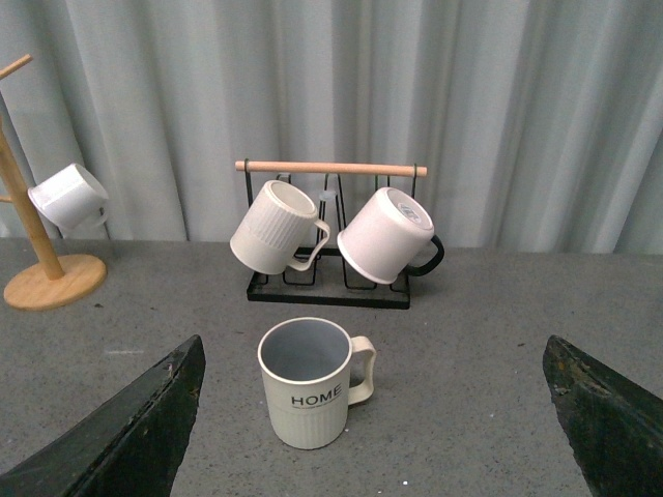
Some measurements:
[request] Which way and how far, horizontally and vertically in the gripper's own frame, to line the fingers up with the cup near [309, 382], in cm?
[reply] left 3 cm, then down 19 cm
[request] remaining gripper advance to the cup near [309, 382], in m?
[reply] 0.16 m
